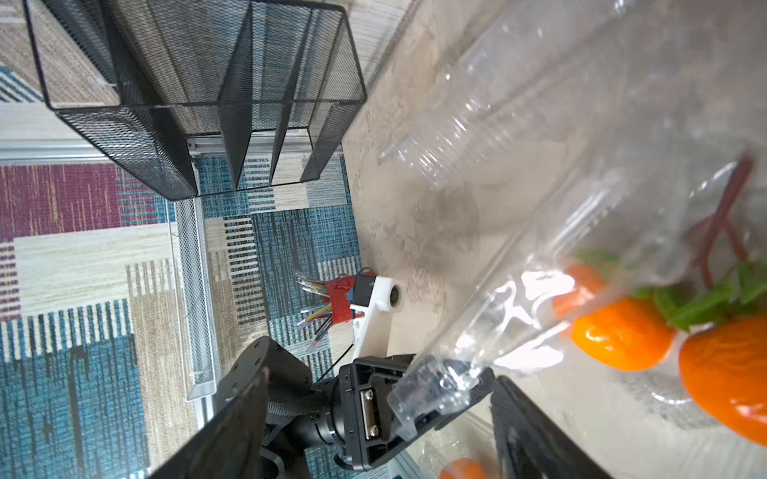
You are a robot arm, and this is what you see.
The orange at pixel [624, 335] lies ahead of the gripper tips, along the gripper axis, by 5 cm.
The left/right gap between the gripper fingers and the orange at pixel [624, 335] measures 13 cm right.
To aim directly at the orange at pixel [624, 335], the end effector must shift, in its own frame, down.
